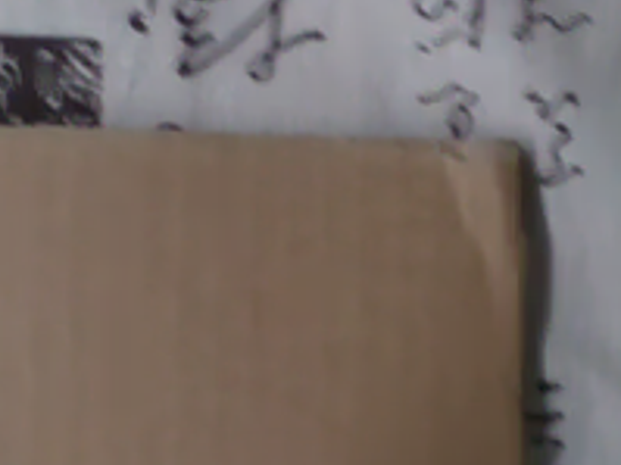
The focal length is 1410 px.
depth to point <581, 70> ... 12 inches
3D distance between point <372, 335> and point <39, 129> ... 3 inches
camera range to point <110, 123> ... 12 inches
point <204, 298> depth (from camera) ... 12 inches
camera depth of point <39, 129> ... 12 inches
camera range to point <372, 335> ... 12 inches
